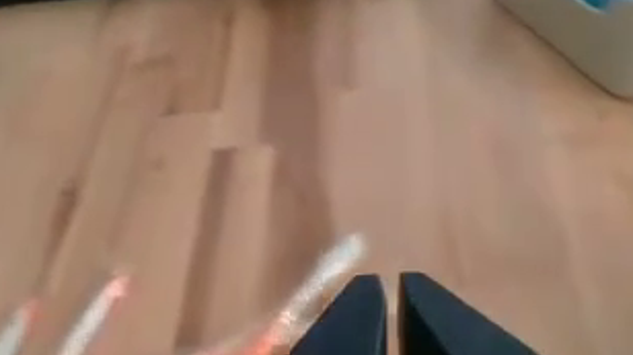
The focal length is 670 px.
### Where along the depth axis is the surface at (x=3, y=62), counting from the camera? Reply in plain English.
The surface at (x=3, y=62) sits 57.9 cm from the camera.

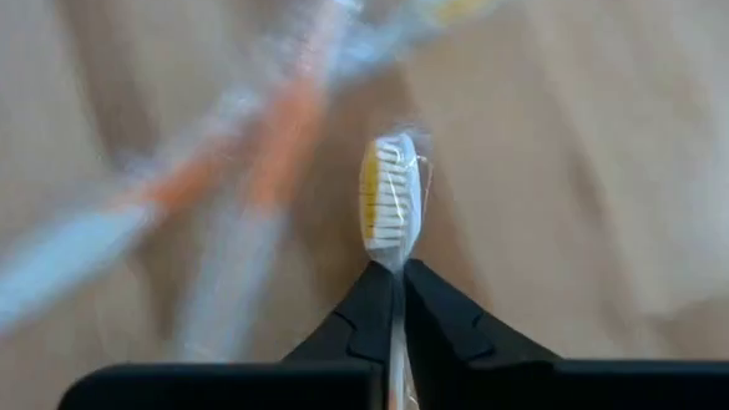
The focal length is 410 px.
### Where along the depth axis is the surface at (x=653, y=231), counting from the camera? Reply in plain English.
The surface at (x=653, y=231) sits 12.1 cm from the camera.

